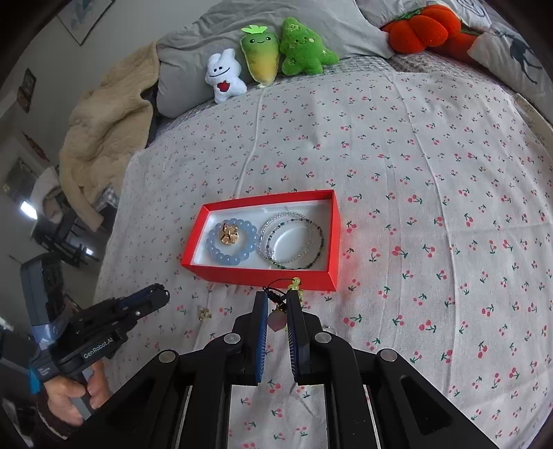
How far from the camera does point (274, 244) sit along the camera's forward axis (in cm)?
23.2

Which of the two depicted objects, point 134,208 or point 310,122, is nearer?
point 310,122

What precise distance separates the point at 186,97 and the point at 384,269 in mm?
834

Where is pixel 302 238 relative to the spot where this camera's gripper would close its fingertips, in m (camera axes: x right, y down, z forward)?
(0.025, -0.041, 0.093)

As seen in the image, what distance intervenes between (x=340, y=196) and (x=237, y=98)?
1.305 ft

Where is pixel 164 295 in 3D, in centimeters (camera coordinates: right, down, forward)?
(-11.8, 5.5, 19.6)

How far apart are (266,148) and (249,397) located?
383mm

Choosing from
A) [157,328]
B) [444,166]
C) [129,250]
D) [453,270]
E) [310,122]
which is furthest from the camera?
[129,250]

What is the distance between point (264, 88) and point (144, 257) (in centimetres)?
48.0

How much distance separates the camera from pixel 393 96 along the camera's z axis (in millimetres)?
285

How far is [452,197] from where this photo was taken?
7.77 inches

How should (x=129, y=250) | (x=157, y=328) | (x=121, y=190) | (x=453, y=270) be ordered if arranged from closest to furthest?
(x=453, y=270) < (x=157, y=328) < (x=129, y=250) < (x=121, y=190)

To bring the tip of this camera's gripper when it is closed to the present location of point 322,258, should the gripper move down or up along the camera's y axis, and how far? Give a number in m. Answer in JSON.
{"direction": "up", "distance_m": 0.022}

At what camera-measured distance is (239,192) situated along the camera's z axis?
1.097ft

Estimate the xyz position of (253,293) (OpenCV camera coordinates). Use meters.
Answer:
(-0.029, 0.060, 0.249)

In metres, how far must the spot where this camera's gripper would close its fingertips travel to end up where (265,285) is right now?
0.110

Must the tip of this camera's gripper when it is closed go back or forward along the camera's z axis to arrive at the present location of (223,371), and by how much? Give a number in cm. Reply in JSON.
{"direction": "back", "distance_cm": 7.0}

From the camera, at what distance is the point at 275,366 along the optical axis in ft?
0.651

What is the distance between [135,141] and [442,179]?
98.3 cm

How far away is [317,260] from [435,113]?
0.348m

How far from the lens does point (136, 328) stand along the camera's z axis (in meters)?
0.294

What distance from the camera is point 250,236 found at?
0.240m

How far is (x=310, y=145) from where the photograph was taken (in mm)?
322

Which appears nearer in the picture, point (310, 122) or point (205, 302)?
point (205, 302)

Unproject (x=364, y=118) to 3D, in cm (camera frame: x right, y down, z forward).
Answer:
(15.2, -21.8, 30.5)

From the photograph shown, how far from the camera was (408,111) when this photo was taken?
27.1cm

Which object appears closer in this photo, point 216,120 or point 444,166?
point 444,166
